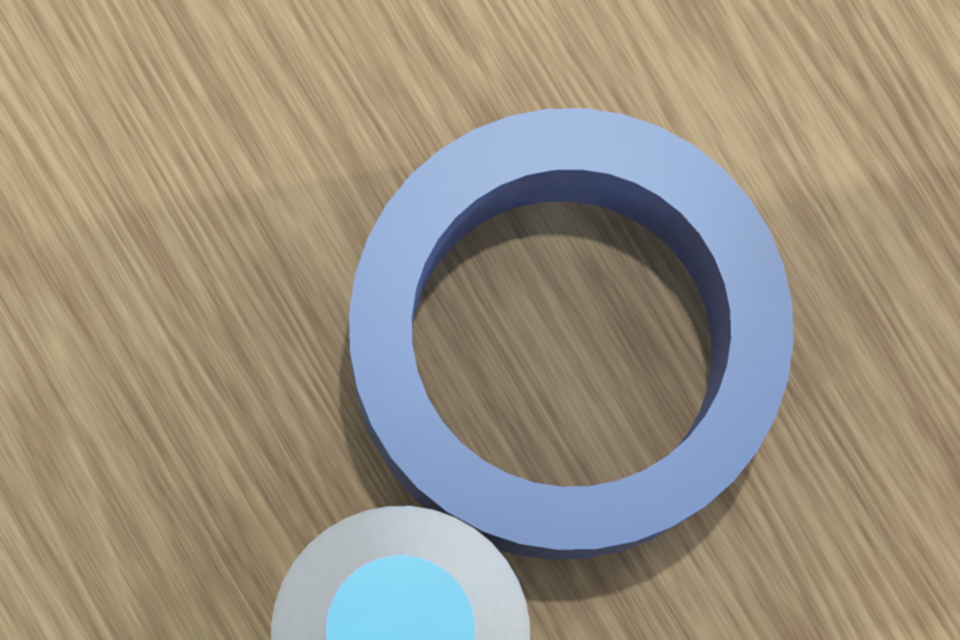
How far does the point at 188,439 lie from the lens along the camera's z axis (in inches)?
31.46

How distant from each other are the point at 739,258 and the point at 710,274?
0.058 ft

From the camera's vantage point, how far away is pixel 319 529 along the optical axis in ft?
2.62

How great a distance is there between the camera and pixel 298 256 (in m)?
0.81

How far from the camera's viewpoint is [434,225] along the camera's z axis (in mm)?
759

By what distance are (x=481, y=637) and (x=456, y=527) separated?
31 millimetres

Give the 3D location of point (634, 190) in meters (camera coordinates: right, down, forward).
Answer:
(0.037, -0.031, 0.771)

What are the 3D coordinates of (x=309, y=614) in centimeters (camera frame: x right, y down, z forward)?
(-3.6, 6.2, 67.2)

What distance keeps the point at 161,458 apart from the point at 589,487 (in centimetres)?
11.5

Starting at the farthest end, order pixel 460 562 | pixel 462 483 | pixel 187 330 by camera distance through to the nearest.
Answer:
pixel 187 330 → pixel 462 483 → pixel 460 562

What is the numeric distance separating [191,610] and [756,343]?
15.7cm

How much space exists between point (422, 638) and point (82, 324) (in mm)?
193

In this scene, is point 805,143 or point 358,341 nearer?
point 358,341

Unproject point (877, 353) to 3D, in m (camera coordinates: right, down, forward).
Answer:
(0.100, 0.008, 0.806)

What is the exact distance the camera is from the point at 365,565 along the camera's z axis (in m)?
0.64

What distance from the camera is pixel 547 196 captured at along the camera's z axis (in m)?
0.80

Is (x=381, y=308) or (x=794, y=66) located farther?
(x=794, y=66)

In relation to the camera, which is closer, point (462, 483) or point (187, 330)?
point (462, 483)

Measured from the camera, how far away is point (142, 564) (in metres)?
0.80

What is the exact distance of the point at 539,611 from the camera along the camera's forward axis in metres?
0.80

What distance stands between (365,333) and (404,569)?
0.12 metres

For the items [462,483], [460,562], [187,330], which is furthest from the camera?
[187,330]

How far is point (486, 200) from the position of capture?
77.2 centimetres
